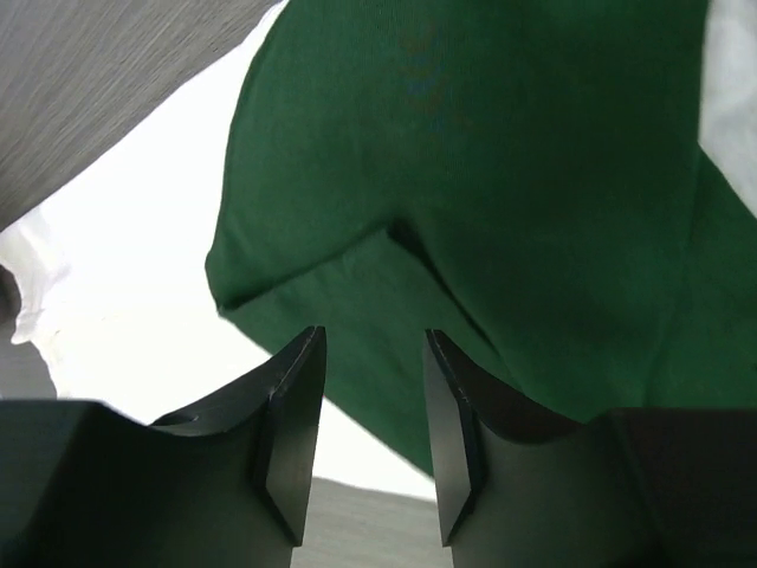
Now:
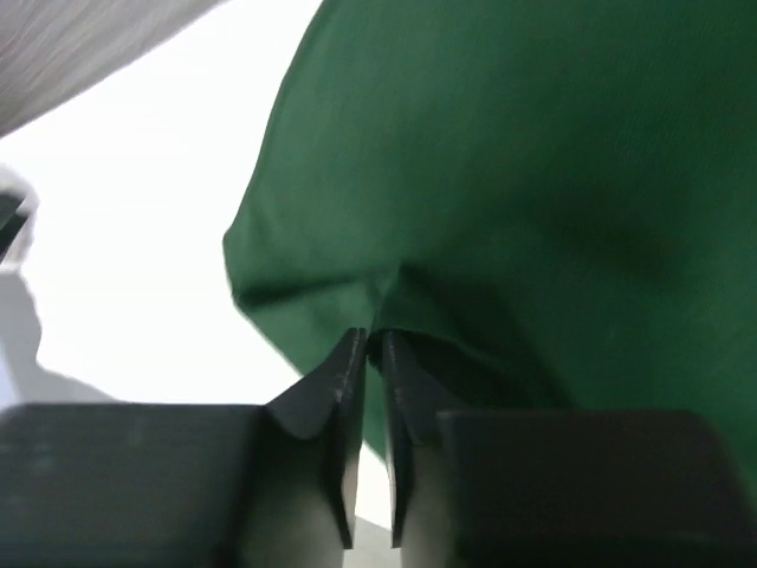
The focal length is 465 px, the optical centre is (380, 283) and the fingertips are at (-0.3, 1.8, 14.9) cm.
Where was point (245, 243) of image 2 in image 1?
[223, 265]
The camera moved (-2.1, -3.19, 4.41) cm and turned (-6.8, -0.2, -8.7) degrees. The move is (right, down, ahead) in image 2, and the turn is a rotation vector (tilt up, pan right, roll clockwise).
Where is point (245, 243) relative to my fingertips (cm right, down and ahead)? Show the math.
In image 1: (223, 265)
Lens distortion: small
With the camera's turn undone = (223, 265) rotated by (6.8, 0.2, 8.7) degrees = (231, 186)
Disparity in y = 186 - 243 = -57 px
Pixels from centre = 186 - 283 = -97 px
Depth = (focal length * move down - pixels from centre * move ahead) / disparity = (465 * (-3.19) - (-97) * 4.41) / (-57) = (-1483.35 - (-427.77)) / (-57) = -1055.58 / (-57) = 18.5 cm
Right of the camera = (x - centre x) * depth / focal length = (245 - 380) * 18.5 / 465 = -5.4 cm
Down from the camera = (y - centre y) * depth / focal length = (243 - 283) * 18.5 / 465 = -1.6 cm
Offset = (right, down, depth) - fingertips = (-5.4, -1.6, 18.5) - (-0.3, 1.8, 14.9) = (-5.1, -3.4, 3.6) cm
Would closing now pinch that exact spot? no
